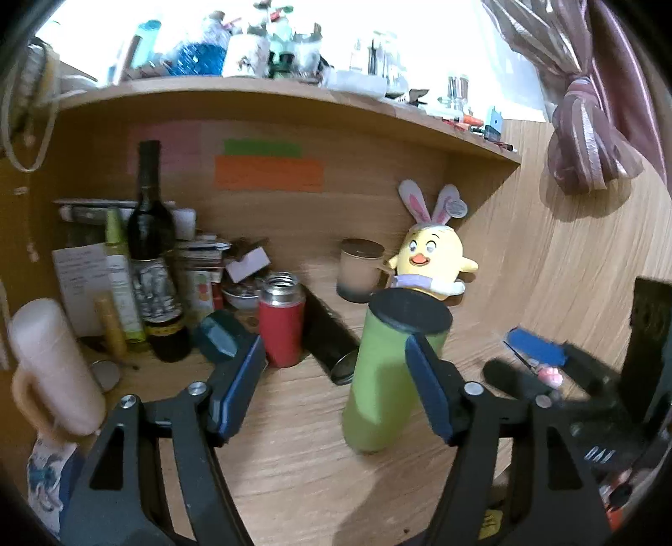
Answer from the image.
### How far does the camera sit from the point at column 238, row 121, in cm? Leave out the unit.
37.5

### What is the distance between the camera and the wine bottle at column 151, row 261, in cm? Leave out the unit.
24.3

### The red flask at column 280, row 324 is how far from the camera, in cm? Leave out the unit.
30.9

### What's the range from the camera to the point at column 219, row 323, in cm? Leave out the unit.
30.1

